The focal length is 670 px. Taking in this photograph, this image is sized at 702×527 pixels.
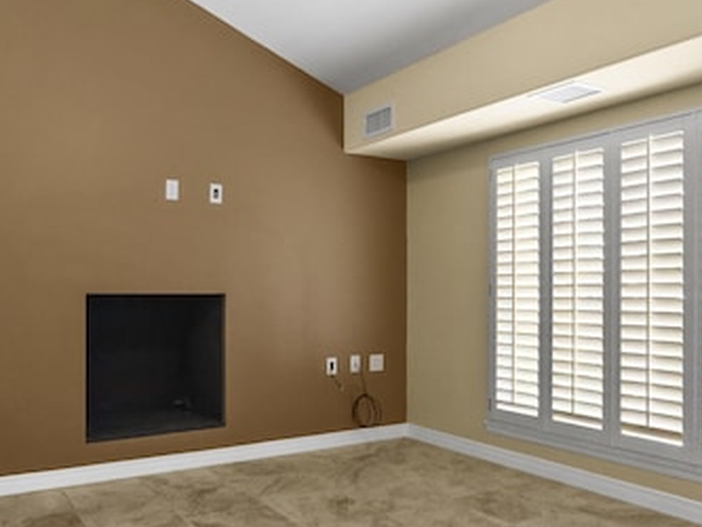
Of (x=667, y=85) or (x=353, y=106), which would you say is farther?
(x=353, y=106)

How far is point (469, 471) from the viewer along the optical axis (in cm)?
413

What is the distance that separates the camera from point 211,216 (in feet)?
13.9

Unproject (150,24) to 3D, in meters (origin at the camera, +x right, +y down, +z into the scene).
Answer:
(-1.22, -1.46, 4.05)

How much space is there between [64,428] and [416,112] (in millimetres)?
2793

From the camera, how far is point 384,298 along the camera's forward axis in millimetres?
5067

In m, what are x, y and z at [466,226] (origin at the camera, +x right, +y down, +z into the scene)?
(0.79, -0.25, 4.67)

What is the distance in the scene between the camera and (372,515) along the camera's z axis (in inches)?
130

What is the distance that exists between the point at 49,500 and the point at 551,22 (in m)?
3.52

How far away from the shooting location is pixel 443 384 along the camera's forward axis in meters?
4.83

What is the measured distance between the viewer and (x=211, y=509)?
132 inches

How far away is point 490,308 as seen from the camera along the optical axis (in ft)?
14.6

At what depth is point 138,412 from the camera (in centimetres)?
455

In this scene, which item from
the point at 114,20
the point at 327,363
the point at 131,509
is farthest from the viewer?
the point at 327,363

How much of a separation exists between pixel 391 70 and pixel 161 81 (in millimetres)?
1479

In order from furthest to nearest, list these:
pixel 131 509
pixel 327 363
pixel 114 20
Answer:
pixel 327 363 > pixel 114 20 > pixel 131 509

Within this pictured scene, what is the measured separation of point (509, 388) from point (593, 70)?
204 cm

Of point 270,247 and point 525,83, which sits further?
point 270,247

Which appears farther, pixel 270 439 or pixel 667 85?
pixel 270 439

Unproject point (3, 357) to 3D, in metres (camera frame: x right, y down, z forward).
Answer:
(-1.87, 0.50, 3.50)

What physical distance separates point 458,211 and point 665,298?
1.63 m

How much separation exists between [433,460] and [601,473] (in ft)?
3.49

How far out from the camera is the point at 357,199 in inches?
195
